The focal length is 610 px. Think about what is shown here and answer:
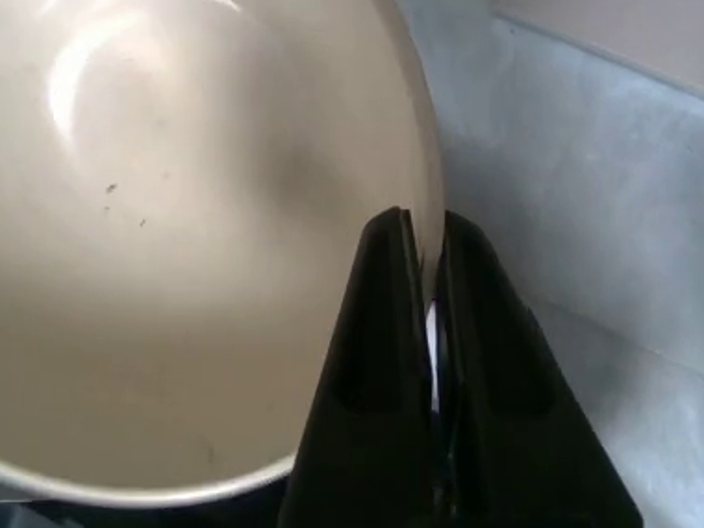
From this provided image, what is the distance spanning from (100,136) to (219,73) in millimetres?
44

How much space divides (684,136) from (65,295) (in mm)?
647

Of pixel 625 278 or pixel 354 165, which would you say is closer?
pixel 354 165

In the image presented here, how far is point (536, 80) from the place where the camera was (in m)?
0.662

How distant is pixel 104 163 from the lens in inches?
7.40

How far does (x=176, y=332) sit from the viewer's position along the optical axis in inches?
7.08

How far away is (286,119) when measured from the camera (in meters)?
0.168

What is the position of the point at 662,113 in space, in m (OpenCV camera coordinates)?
(0.335, -0.163, 0.636)

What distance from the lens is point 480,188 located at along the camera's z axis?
0.684 m

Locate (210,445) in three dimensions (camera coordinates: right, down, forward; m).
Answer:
(-0.035, 0.045, 0.154)

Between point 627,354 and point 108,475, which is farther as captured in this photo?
point 627,354

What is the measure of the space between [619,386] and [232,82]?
0.619 metres

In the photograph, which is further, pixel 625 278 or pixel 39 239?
pixel 625 278

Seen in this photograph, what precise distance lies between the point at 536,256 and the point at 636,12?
0.271 metres

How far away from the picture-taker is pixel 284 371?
0.162 m

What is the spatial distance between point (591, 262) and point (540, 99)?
19.0 centimetres

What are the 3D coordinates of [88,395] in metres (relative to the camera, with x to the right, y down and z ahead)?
(-0.071, 0.035, 0.167)

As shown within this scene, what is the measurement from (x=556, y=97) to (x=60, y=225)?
23.38 inches

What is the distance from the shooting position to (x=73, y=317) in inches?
7.08

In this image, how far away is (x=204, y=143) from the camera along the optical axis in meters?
0.182

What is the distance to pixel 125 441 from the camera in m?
0.158
